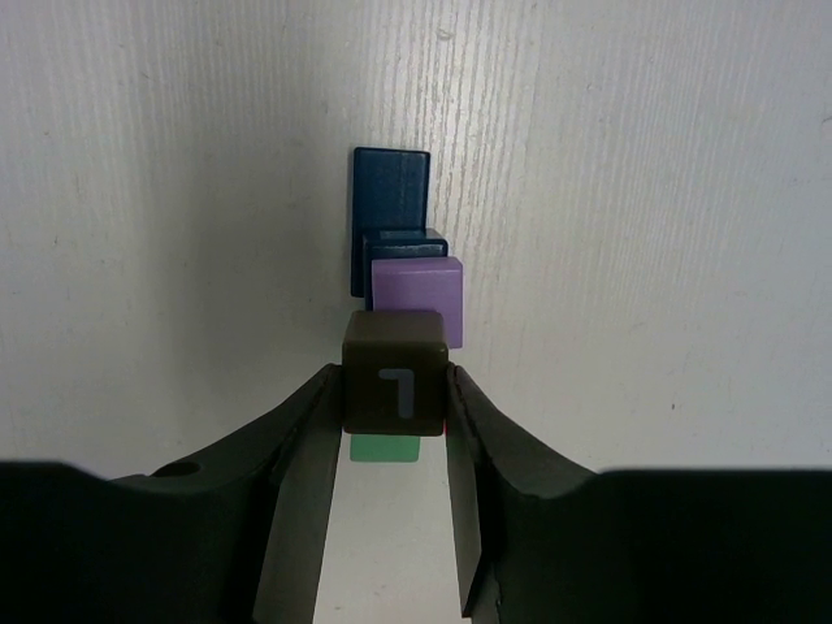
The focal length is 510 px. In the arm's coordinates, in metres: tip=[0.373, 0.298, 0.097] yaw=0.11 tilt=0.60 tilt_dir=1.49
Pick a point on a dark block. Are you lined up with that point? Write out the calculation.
Dark block: pixel (394, 350)
Where the gripper would land if lowered vertically: (394, 376)
Gap right in the image ≈ -0.001 m
Gap up in the image ≈ 0.010 m
Image right, in the arm's axes = (cos(yaw), sin(yaw)) = (cos(0.11), sin(0.11)) = (0.994, 0.110)
Image up, in the arm's axes = (-sin(yaw), cos(yaw)) = (-0.110, 0.994)
Move = gap right · image right + gap up · image up = -0.001 · (0.994, 0.110) + 0.010 · (-0.110, 0.994) = (-0.002, 0.010) m
Goal = tip + move = (0.373, 0.298) + (-0.002, 0.010) = (0.371, 0.308) m
Length of the move = √((-0.002)² + 0.010²) = 0.010 m
Lined up (within 0.02 m)? 0.010 < 0.02, so yes
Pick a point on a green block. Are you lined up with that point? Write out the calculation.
Green block: pixel (394, 449)
Where the gripper would land if lowered vertically: (394, 376)
Gap right in the image ≈ 0.004 m
Gap up in the image ≈ -0.057 m
Image right, in the arm's axes = (cos(yaw), sin(yaw)) = (cos(0.11), sin(0.11)) = (0.994, 0.110)
Image up, in the arm's axes = (-sin(yaw), cos(yaw)) = (-0.110, 0.994)
Move = gap right · image right + gap up · image up = 0.004 · (0.994, 0.110) + (-0.057) · (-0.110, 0.994) = (0.010, -0.056) m
Goal = tip + move = (0.373, 0.298) + (0.010, -0.056) = (0.383, 0.242) m
Length of the move = √(0.010² + (-0.056)²) = 0.057 m
Lined up (within 0.02 m)? 0.057 ≥ 0.02, so no
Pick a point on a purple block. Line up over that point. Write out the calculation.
Purple block: pixel (406, 282)
Where the gripper would land if lowered vertically: (394, 376)
Gap right in the image ≈ 0.006 m
Gap up in the image ≈ 0.023 m
Image right, in the arm's axes = (cos(yaw), sin(yaw)) = (cos(0.11), sin(0.11)) = (0.994, 0.110)
Image up, in the arm's axes = (-sin(yaw), cos(yaw)) = (-0.110, 0.994)
Move = gap right · image right + gap up · image up = 0.006 · (0.994, 0.110) + 0.023 · (-0.110, 0.994) = (0.003, 0.024) m
Goal = tip + move = (0.373, 0.298) + (0.003, 0.024) = (0.376, 0.322) m
Length of the move = √(0.003² + 0.024²) = 0.024 m
Lined up to begin with (within 0.02 m)? 0.024 ≥ 0.02, so no
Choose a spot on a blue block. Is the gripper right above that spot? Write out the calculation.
Blue block: pixel (388, 176)
Where the gripper would land if lowered vertically: (394, 376)
Gap right in the image ≈ 0.003 m
Gap up in the image ≈ 0.055 m
Image right, in the arm's axes = (cos(yaw), sin(yaw)) = (cos(0.11), sin(0.11)) = (0.994, 0.110)
Image up, in the arm's axes = (-sin(yaw), cos(yaw)) = (-0.110, 0.994)
Move = gap right · image right + gap up · image up = 0.003 · (0.994, 0.110) + 0.055 · (-0.110, 0.994) = (-0.003, 0.055) m
Goal = tip + move = (0.373, 0.298) + (-0.003, 0.055) = (0.370, 0.353) m
Length of the move = √((-0.003)² + 0.055²) = 0.055 m
Lined up (within 0.02 m)? 0.055 ≥ 0.02, so no
